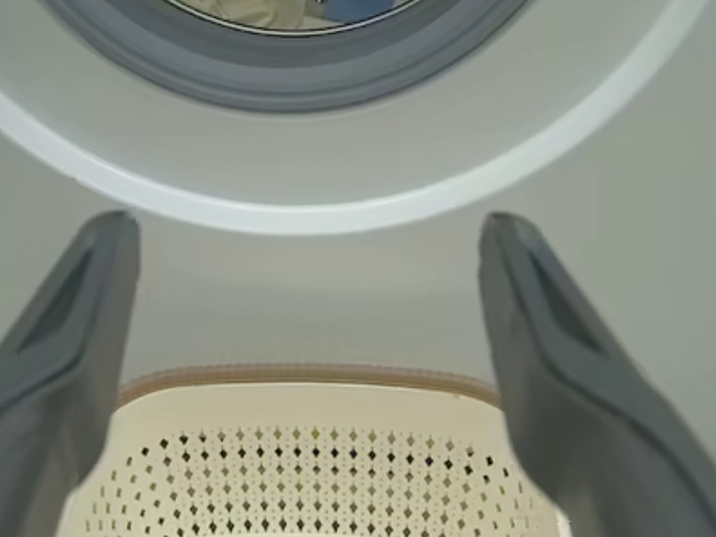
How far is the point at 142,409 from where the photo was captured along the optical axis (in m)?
0.581

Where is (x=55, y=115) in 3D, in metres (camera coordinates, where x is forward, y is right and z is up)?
(0.530, -0.186, 0.093)

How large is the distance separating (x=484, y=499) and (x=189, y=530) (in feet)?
0.660

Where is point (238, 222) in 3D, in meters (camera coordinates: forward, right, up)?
(0.562, -0.076, 0.029)

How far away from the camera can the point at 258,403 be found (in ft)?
1.961

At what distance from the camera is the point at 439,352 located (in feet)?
2.025

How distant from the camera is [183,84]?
1.682 feet

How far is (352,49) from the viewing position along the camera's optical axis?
50.8 centimetres

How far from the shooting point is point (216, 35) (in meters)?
0.535

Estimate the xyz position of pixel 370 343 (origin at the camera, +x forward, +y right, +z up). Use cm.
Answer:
(61.7, 0.8, -4.9)

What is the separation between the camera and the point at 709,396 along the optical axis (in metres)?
0.627

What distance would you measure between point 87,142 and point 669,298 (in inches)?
14.75

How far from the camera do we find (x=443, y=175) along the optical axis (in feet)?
1.781

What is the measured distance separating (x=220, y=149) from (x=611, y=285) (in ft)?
0.837

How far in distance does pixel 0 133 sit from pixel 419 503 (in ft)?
1.191

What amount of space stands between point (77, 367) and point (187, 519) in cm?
58.0

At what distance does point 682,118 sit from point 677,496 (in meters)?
0.455

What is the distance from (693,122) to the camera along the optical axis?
1.606 feet
